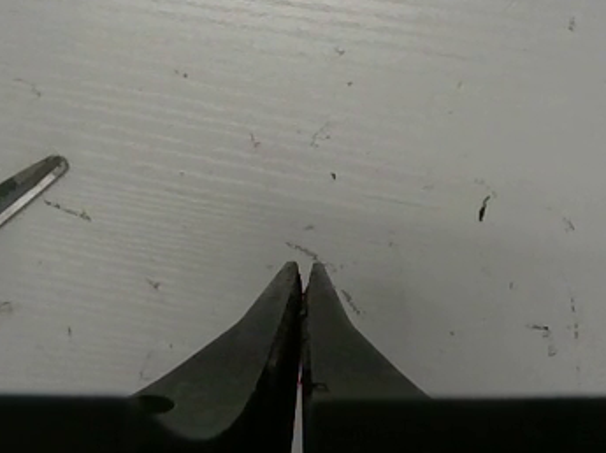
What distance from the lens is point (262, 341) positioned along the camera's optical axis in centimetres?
10.0

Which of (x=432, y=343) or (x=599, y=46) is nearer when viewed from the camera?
(x=599, y=46)

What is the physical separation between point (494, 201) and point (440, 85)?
1.67 inches

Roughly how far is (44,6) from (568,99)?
0.554 feet

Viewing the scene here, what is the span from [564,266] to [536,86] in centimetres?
6.1

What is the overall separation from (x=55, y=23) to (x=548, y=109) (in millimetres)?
159

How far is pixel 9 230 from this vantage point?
0.749 ft

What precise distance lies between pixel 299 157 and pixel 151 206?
0.166 ft

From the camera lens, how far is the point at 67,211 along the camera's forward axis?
0.744 ft

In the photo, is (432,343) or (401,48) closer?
(401,48)

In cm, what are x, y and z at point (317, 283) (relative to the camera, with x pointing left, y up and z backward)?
(-0.3, -1.1, -13.1)

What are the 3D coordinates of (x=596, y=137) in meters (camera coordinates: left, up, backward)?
(-0.097, 0.029, -0.221)

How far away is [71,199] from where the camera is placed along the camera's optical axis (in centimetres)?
22.6

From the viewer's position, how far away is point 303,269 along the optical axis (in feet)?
0.755

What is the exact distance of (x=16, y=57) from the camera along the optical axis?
8.53 inches

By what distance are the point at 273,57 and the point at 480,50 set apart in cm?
6.6

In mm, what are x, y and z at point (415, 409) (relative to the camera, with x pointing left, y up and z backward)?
(-5, -9, -33)

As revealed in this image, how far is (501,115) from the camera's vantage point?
0.220m

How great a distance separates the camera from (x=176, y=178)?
22.5cm

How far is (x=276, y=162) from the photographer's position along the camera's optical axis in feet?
0.733
